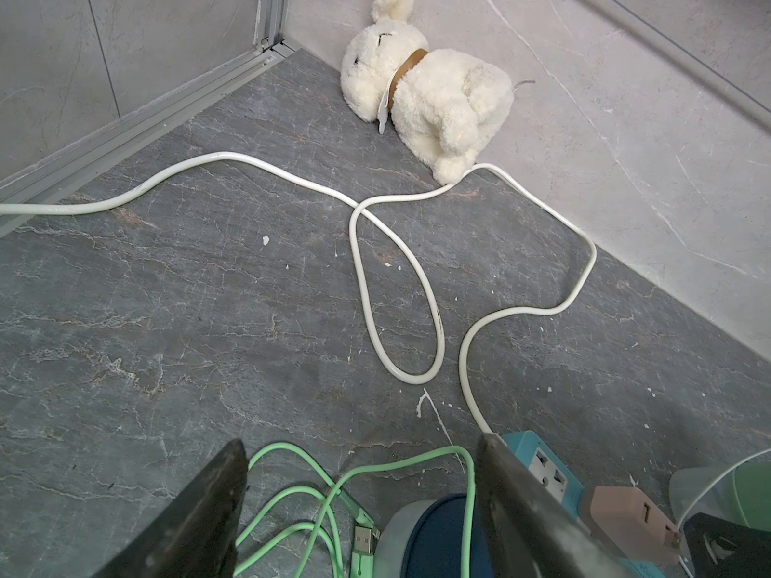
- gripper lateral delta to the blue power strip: Right 0.137 m.
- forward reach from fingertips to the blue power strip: 0.121 m.
